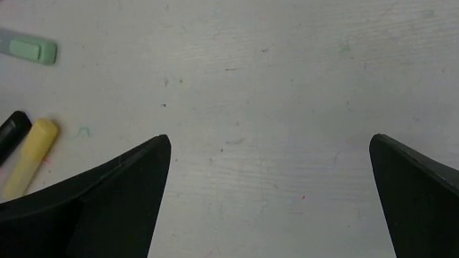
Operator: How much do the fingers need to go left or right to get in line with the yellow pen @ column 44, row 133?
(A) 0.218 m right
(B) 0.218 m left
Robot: B
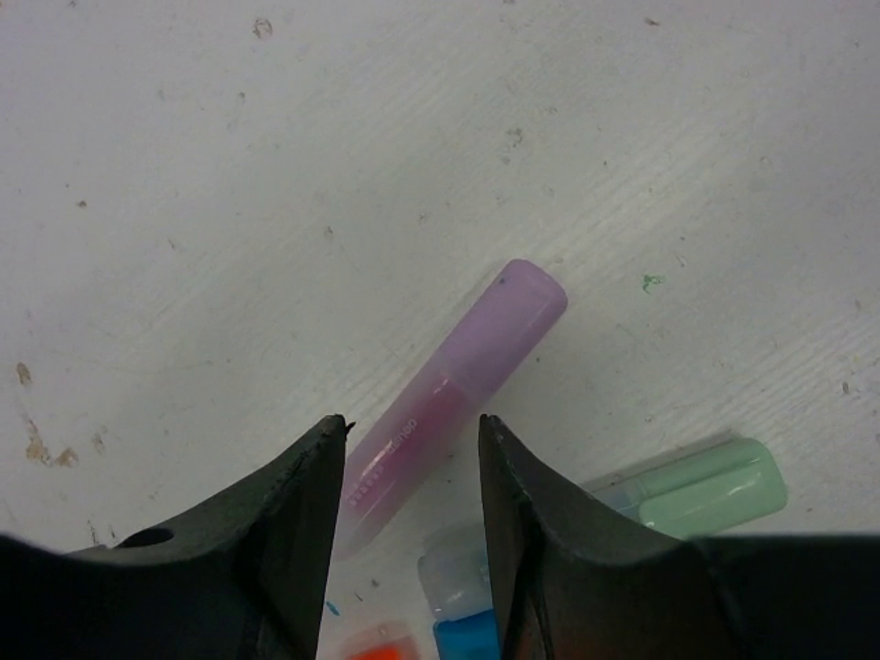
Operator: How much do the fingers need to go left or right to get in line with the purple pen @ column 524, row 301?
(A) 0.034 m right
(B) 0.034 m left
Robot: A
